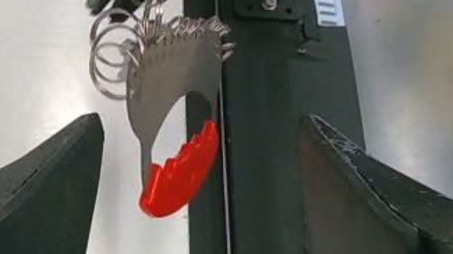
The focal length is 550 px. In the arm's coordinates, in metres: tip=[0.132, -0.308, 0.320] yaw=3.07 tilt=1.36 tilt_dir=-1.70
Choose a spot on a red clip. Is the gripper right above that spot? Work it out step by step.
Red clip: at (174, 182)
Going straight down, the gripper lands at: (147, 203)
Gap right in the image ≈ 0.012 m
Gap up in the image ≈ 0.010 m
Image right, in the arm's axes = (cos(yaw), sin(yaw)) = (cos(3.07), sin(3.07)) = (-0.997, 0.072)
Image up, in the arm's axes = (-sin(yaw), cos(yaw)) = (-0.072, -0.997)
Move = gap right × image right + gap up × image up = 0.012 × (-0.997, 0.072) + 0.010 × (-0.072, -0.997) = (-0.013, -0.009) m
Target = tip + move = (0.132, -0.308) + (-0.013, -0.009) = (0.119, -0.317) m
Length of the move = √((-0.013)² + (-0.009)²) = 0.016 m
Lined up (within 0.02 m)? 0.016 < 0.02, so yes
